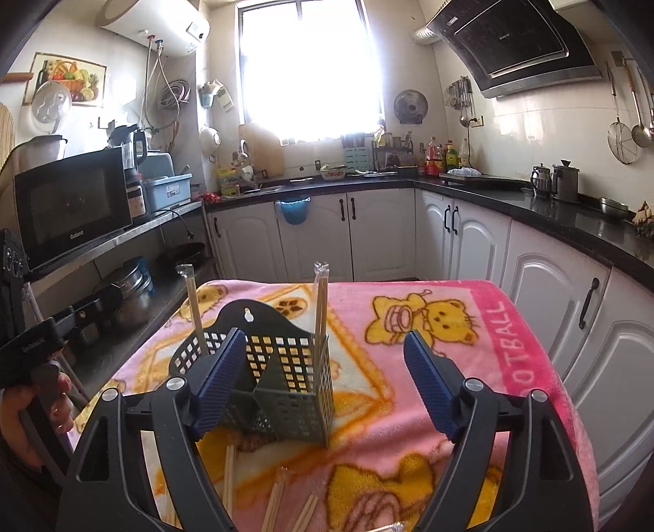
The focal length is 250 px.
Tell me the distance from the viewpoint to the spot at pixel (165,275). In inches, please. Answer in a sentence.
The distance between the lens and the spot at pixel (165,275) is 46 in.
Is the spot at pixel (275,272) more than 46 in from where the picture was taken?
yes
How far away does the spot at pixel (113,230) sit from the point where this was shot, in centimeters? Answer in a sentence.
From where the picture was taken, the spot at pixel (113,230) is about 53 cm away.
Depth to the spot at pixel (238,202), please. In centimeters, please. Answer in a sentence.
The spot at pixel (238,202) lies at roughly 136 cm from the camera.
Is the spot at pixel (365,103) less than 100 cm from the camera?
no
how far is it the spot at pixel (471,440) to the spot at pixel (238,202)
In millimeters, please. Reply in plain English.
Straight-line distance, the spot at pixel (471,440) to the spot at pixel (238,202): 1483 mm.
